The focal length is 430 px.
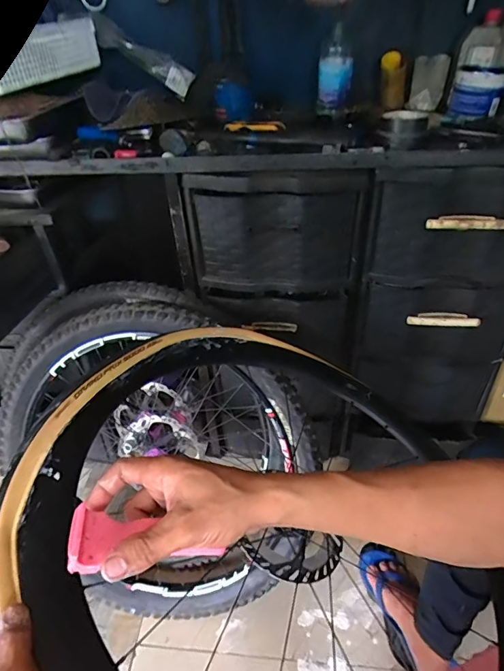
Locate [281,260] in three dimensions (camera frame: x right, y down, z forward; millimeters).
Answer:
(60, -152, 872)

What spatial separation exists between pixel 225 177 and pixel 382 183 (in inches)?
10.95

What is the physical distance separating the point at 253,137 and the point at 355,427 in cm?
70.3

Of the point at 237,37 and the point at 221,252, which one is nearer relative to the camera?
the point at 221,252

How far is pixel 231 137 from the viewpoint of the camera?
81.5cm

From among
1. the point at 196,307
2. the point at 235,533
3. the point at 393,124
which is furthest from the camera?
the point at 196,307

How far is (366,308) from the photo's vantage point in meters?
0.918

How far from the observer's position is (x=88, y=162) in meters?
0.761

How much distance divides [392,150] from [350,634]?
0.979 meters

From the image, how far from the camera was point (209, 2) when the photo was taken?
3.140 ft

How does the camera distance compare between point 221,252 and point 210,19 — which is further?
point 210,19

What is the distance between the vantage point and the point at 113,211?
1.262 metres

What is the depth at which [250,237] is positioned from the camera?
84.5cm

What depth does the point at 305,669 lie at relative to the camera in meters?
0.880

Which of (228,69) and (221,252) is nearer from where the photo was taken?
(221,252)

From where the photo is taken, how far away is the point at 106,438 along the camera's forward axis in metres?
1.219

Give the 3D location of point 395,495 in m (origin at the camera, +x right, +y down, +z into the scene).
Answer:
(0.117, 0.130, 0.353)

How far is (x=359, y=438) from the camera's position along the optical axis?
1.092 m

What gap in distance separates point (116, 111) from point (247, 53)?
1.140ft

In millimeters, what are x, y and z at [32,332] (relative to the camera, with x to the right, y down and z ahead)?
(-486, -7, 954)

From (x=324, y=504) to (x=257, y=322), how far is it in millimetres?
592

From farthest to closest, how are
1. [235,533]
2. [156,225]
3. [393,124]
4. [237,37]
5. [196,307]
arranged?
[156,225] → [237,37] → [196,307] → [393,124] → [235,533]

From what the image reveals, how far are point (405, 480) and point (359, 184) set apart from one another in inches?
21.83
